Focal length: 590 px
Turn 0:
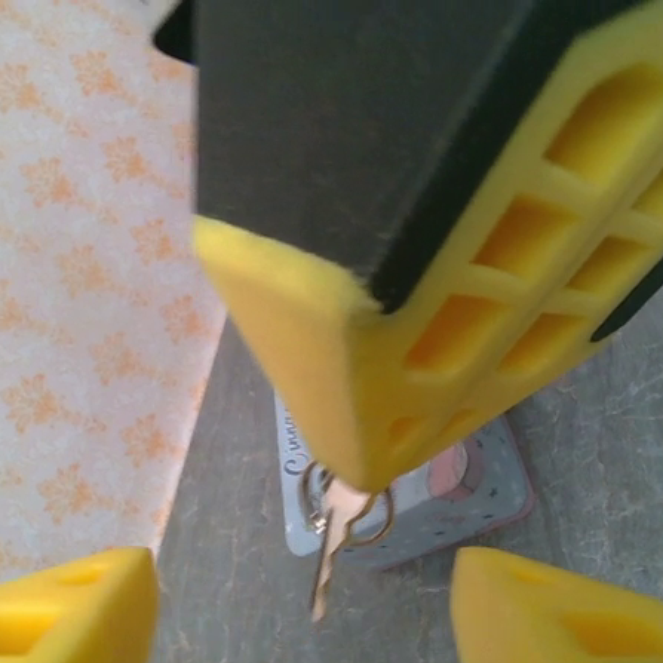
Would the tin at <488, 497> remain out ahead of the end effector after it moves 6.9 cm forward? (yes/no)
Yes.

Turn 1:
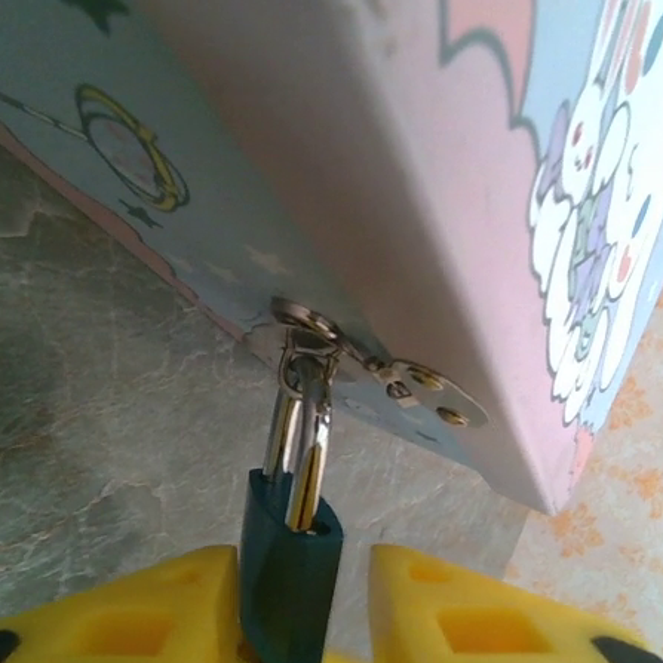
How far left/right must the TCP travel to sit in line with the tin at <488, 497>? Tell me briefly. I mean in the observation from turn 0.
Approximately 9.6 cm to the right.

